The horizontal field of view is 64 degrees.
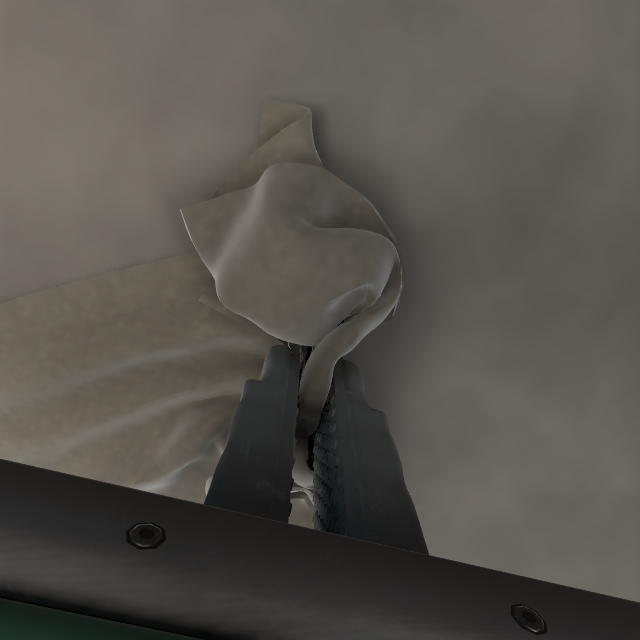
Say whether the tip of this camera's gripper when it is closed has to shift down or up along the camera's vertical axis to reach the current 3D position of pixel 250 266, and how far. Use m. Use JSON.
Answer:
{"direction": "up", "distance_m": 0.038}

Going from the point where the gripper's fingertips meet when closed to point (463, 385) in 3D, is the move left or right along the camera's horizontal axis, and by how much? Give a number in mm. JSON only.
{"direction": "right", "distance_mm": 59}

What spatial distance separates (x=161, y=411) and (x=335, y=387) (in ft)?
0.252

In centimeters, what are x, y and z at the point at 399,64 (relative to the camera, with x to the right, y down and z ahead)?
(2.6, -8.3, 16.6)

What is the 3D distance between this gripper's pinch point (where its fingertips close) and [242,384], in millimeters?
24

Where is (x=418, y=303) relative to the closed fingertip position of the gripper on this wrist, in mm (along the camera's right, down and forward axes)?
(40, -29, 3)

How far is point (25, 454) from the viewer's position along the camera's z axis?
199 millimetres

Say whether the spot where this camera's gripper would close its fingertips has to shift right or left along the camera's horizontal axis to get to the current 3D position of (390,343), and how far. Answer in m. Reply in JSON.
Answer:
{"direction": "right", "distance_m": 0.031}

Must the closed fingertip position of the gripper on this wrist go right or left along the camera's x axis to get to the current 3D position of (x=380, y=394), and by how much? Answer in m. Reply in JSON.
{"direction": "right", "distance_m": 0.027}

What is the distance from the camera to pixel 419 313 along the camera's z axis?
0.618 ft

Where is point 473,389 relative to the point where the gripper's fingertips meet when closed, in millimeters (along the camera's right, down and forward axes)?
(63, 4, 12)

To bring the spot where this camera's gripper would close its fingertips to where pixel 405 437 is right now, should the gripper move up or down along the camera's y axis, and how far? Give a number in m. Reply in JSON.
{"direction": "down", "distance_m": 0.023}

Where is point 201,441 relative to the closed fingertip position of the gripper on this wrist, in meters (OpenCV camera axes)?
(-0.039, 0.021, 0.003)

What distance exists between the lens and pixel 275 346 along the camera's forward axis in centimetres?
17.6

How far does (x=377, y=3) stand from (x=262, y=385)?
0.124m

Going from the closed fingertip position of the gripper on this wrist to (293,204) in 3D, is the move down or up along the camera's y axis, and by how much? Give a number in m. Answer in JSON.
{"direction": "up", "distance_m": 0.056}

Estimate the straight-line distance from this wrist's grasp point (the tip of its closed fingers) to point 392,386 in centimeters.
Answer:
3.4

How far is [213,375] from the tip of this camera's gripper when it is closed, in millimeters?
35

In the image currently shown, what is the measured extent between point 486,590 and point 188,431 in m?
0.137

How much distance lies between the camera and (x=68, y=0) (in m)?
0.160
